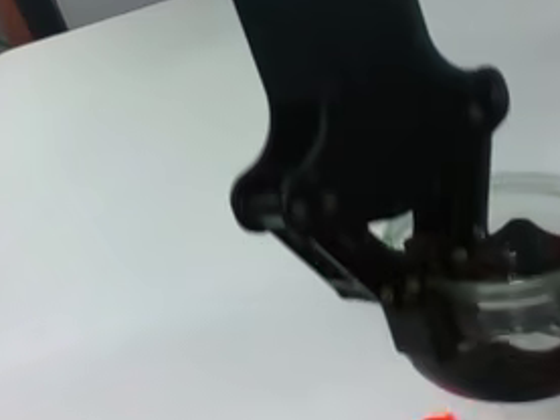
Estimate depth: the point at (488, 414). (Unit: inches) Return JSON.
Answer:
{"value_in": 17}
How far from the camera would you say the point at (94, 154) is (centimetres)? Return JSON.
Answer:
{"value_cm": 62}
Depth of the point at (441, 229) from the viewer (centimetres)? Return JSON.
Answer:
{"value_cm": 36}
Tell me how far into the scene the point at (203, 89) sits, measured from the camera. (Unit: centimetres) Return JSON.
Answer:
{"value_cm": 64}
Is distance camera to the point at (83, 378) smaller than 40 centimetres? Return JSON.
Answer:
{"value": false}
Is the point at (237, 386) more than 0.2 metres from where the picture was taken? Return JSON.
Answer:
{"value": true}
